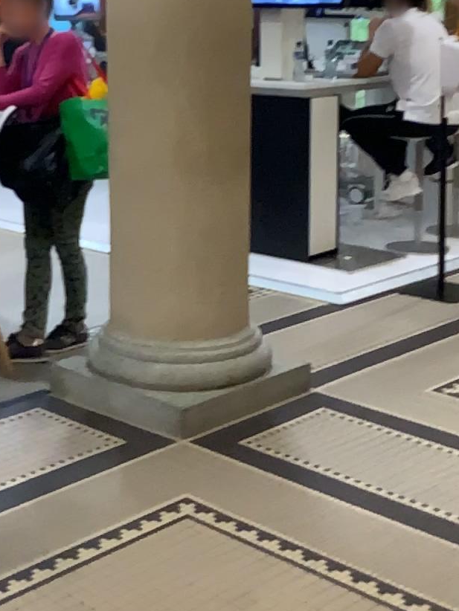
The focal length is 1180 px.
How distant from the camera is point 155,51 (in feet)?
13.2

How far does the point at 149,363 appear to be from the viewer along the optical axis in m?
4.38

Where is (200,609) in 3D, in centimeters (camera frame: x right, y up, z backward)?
(-7, -75, -304)

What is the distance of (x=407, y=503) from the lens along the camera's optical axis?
3.65 meters

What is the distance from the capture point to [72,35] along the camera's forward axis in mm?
4743

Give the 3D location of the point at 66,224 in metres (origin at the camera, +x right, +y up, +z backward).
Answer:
(-0.67, 0.33, -4.82)

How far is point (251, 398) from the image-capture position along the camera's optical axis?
4.46 meters

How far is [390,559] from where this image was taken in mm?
3317

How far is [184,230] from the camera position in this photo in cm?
419

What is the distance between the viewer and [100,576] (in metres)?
3.18

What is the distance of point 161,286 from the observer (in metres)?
4.26
